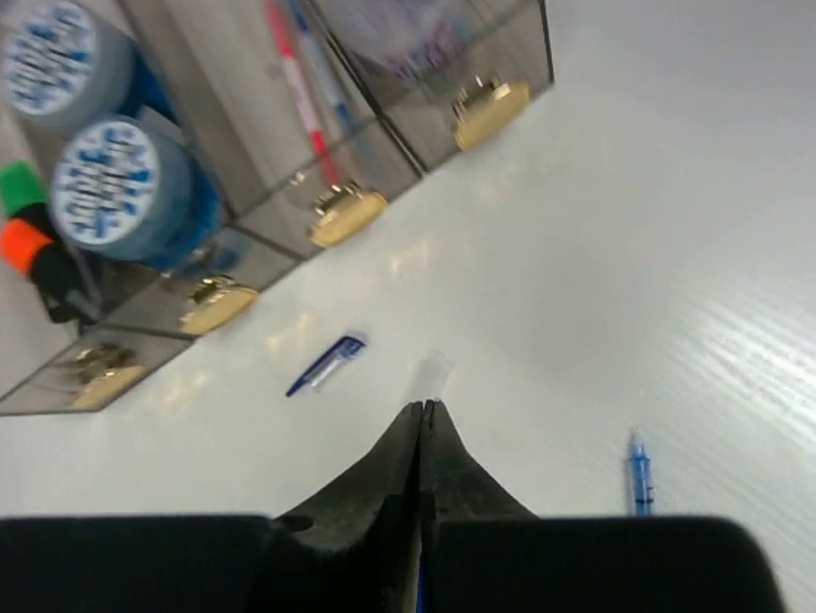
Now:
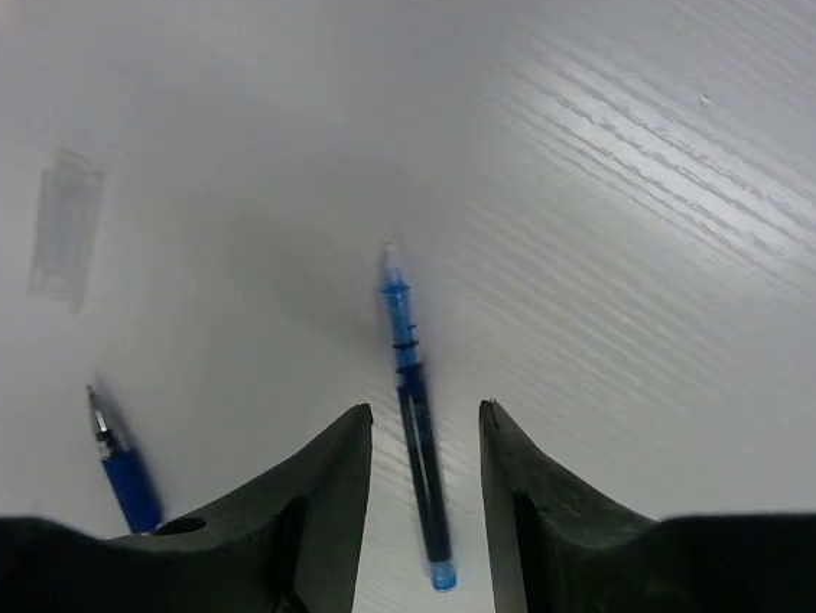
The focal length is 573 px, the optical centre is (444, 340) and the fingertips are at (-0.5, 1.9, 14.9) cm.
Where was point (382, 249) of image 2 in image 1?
[630, 432]
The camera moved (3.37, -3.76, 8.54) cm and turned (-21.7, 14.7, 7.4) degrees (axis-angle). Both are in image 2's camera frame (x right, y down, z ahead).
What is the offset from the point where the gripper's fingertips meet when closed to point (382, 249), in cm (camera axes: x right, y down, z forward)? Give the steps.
Same point in image 1: (630, 432)
Lens distortion: small
Without the rotation = (630, 432) rotated by (21.7, -14.7, -7.4) degrees = (473, 198)
Disparity in x = 473 - 382 = 91 px
Pixels from centre = 473 - 444 = 29 px
Depth = (focal length · move right - pixels from centre · move ahead) / disparity = (573 · 3.37 - 29 · 8.54) / 91 = (1931.01 - 247.66) / 91 = 1683.35 / 91 = 18.5 cm
Right of the camera = (x - centre x) · depth / focal length = (382 - 444) · 18.5 / 573 = -2.0 cm
Down from the camera = (y - centre y) · depth / focal length = (249 - 340) · 18.5 / 573 = -2.9 cm
From the fingertips = (right, down, depth) - fingertips = (-2.0, -2.9, 18.5) - (-0.5, 1.9, 14.9) = (-1.5, -4.8, 3.6) cm
Would the fingertips close on that exact spot? no
